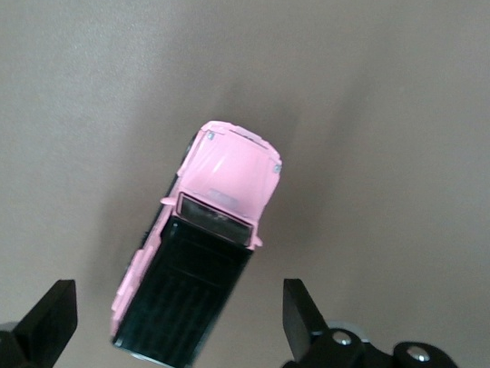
What's the hand-relative offset to the toy car near (198, 253), in cm? -> 0.8 centimeters right; 1.6 centimeters up; 0.1 centimeters forward
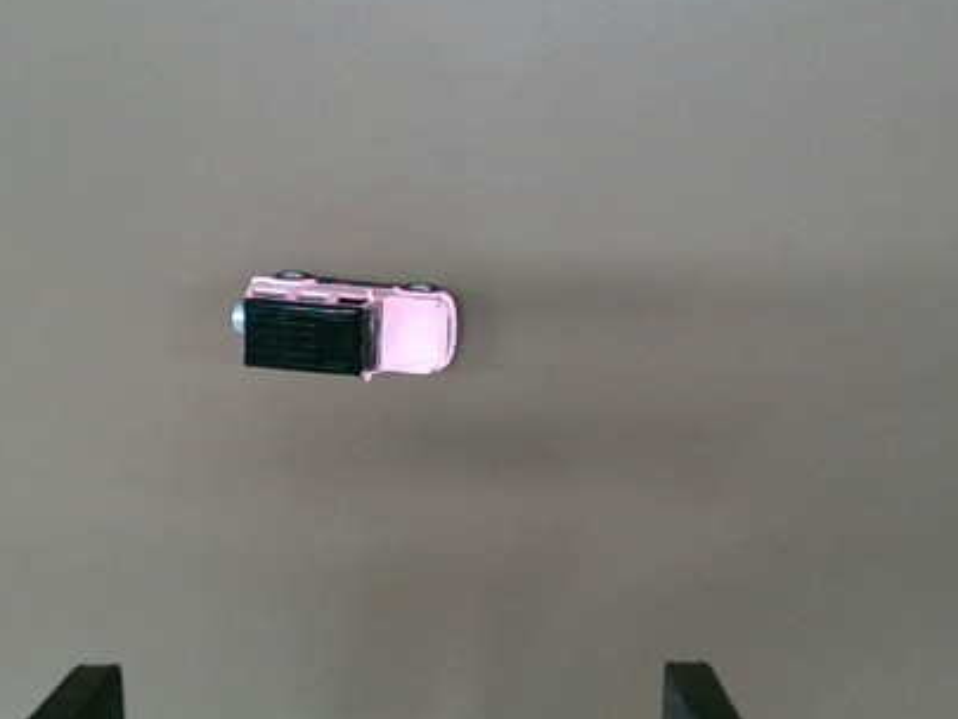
What's the hand-relative offset to the pink jeep toy near (355, 334), in cm? -> 4.7 centimeters left; 3.1 centimeters up; 36.7 centimeters forward
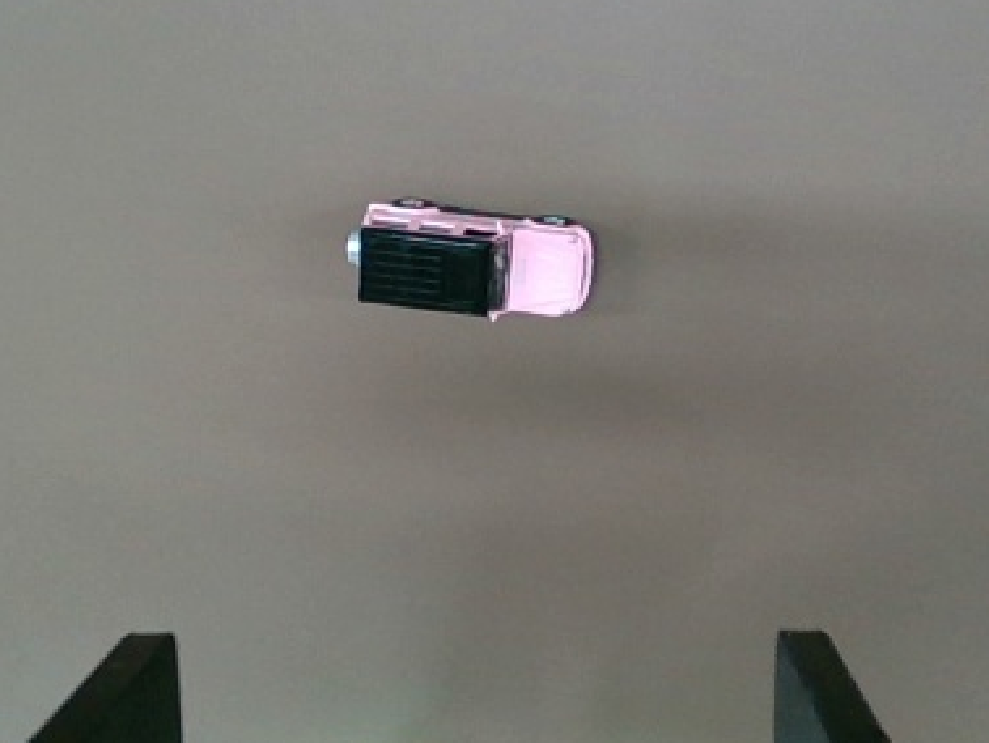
What's the hand-relative offset to the jeep near (469, 270), in cm? -> 2.9 centimeters left; 3.0 centimeters up; 37.0 centimeters forward
